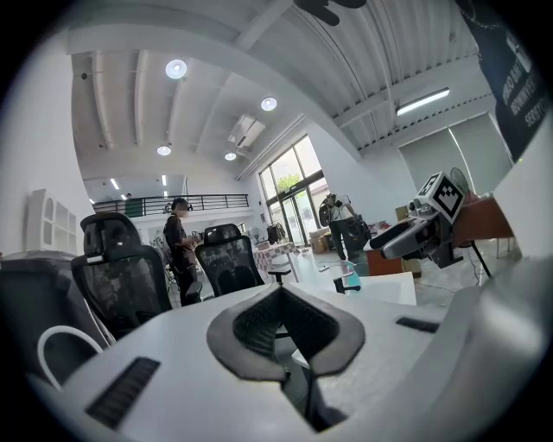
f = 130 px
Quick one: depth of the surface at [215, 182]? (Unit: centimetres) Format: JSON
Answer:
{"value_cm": 654.0}
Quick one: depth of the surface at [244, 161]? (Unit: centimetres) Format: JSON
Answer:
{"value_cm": 682.4}
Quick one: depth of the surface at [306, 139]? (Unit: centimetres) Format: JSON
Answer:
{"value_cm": 485.9}
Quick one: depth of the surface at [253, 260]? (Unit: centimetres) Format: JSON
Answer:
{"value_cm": 123.4}
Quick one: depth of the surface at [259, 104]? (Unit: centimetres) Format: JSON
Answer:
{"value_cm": 402.3}
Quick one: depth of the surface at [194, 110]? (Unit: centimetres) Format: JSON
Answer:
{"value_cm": 365.0}
